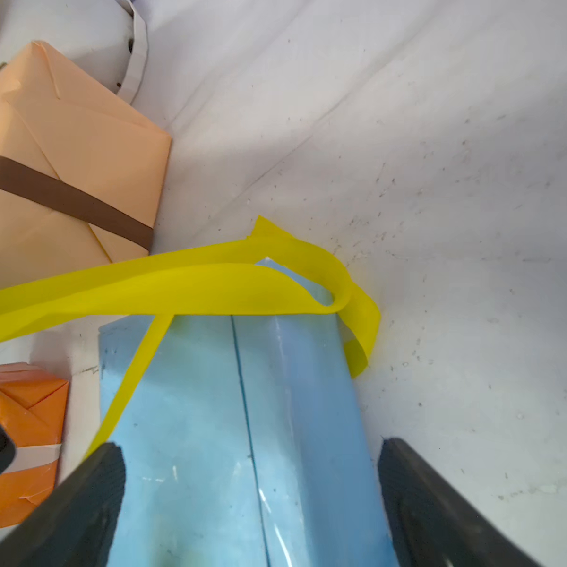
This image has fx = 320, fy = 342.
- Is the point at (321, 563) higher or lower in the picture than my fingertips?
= lower
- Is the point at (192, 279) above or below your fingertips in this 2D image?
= above
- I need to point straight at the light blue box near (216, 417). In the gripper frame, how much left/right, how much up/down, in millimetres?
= left by 14; down by 25
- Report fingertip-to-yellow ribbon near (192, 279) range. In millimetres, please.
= 59
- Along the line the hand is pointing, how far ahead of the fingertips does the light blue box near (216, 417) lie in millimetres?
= 35
